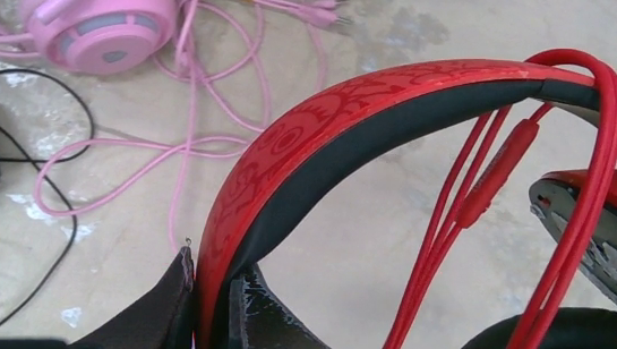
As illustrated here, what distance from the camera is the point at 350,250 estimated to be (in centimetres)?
46.4

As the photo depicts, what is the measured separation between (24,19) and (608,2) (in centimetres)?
56.8

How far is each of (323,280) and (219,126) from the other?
6.75 inches

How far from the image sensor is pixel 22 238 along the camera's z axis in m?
0.365

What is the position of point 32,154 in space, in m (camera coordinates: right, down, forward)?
(-0.221, -0.016, 0.365)

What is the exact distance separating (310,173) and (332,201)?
34.7 centimetres

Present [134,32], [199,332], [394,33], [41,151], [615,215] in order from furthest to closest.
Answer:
[394,33], [41,151], [134,32], [615,215], [199,332]

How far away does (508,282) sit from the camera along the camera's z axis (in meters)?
0.527

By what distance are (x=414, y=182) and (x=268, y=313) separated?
0.406m

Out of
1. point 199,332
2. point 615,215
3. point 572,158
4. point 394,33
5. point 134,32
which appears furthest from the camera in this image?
point 572,158

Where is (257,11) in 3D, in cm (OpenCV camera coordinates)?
(-4.5, -14.1, 42.0)

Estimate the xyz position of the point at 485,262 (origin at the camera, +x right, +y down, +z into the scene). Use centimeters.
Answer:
(17.6, 8.9, 51.6)

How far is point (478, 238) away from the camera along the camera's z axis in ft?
1.679

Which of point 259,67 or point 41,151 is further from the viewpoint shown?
point 259,67

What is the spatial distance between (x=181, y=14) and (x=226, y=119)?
95mm

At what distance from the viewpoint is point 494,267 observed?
20.47 inches

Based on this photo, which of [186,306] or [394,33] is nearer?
[186,306]

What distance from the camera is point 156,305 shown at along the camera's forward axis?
3.69 inches

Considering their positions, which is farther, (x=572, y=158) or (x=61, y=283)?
(x=572, y=158)

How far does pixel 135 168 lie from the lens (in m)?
0.394

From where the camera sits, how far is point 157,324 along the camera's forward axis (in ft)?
0.276

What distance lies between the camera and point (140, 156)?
395 mm

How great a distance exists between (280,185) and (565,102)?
78 millimetres
